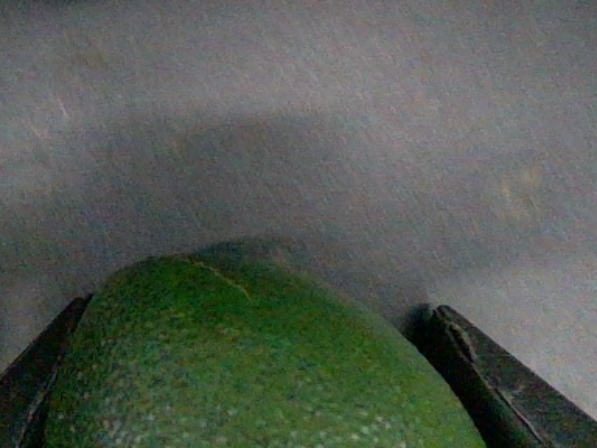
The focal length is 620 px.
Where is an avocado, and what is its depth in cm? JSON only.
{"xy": [238, 408], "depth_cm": 6.2}
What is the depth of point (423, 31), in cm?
10.2
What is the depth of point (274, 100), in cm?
10.3
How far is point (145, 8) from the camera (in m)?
0.101
